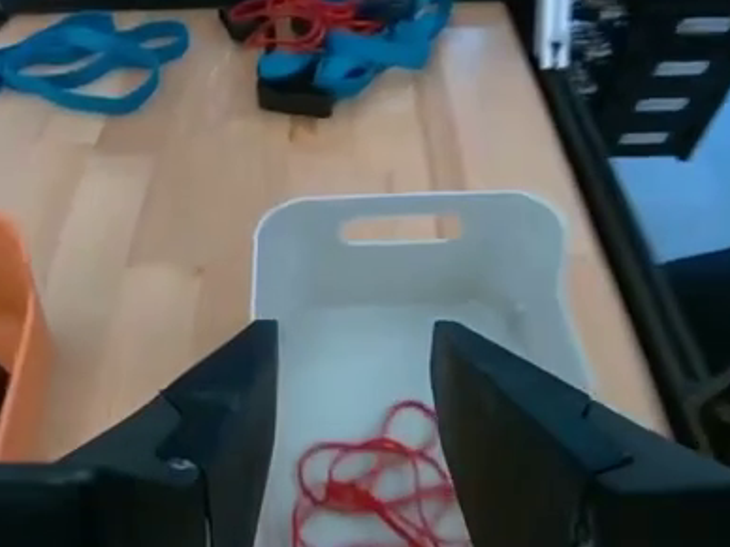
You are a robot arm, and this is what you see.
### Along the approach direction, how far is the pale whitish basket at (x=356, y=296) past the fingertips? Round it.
The remaining forward travel before the fingers are even with the pale whitish basket is 20 cm.

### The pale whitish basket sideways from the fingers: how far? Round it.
The lateral offset of the pale whitish basket from the gripper fingertips is 2 cm right.

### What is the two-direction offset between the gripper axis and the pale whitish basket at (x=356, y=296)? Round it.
The sideways and vertical offset from the gripper's axis to the pale whitish basket at (x=356, y=296) is 2 cm right and 8 cm down.

